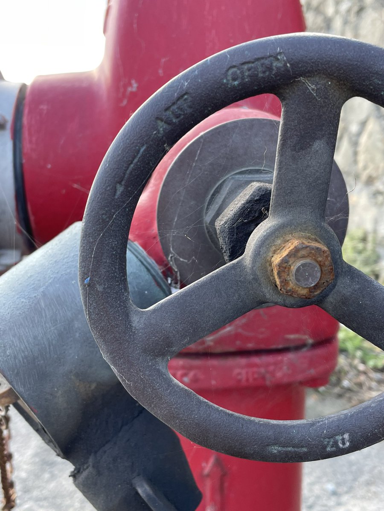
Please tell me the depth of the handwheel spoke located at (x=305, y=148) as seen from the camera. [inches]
9.7

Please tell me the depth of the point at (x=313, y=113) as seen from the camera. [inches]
9.6

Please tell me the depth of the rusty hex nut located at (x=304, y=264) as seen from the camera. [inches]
9.5

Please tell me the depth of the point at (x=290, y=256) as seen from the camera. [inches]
9.5

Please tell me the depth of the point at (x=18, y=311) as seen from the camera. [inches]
11.3

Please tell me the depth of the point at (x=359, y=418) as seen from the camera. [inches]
9.9

